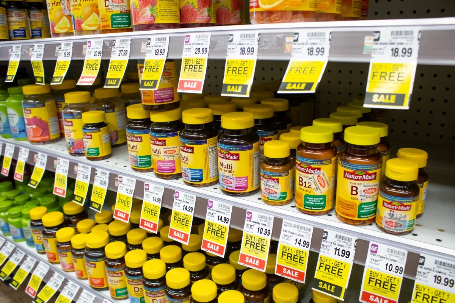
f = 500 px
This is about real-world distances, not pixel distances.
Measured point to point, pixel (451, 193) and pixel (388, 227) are 18 cm apart.
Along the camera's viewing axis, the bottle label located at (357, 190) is 61 cm out.
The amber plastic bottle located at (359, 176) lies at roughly 61 cm from the camera.
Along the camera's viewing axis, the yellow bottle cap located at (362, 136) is 60 cm out.
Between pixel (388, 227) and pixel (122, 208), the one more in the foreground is pixel (388, 227).
